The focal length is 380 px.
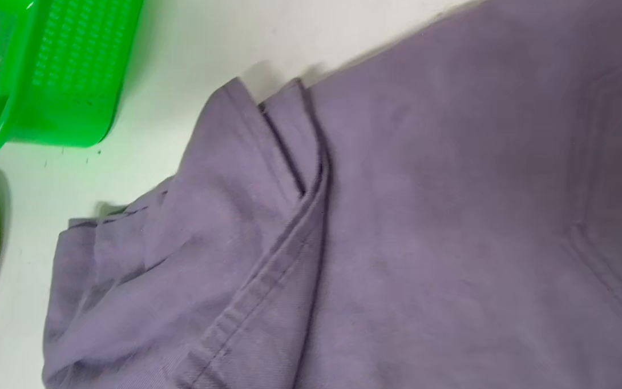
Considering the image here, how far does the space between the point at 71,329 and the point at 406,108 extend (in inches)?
12.17

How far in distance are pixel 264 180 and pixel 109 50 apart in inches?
10.29

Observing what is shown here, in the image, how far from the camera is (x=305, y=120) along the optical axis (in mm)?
251

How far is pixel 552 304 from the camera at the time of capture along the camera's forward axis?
0.549 feet

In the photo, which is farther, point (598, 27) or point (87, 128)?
point (87, 128)

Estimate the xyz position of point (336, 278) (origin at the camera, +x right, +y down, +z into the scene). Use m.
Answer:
(0.018, 0.049, 0.238)

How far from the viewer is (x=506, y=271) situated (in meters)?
0.183

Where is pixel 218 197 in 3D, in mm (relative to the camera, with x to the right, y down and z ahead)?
(-63, 2, 278)

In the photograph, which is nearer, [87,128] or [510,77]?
[510,77]

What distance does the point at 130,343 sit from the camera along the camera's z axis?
322mm

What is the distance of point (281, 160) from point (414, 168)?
0.089m

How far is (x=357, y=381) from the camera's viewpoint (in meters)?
0.212

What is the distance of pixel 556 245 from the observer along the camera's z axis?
0.172 meters

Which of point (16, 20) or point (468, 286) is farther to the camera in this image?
point (16, 20)

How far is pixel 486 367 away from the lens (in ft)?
0.578

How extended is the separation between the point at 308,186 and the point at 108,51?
29.1 centimetres

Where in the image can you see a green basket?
[27, 16]

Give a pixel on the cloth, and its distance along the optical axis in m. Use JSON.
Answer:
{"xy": [513, 217], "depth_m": 0.187}

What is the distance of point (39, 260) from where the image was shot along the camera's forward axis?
47.4 cm
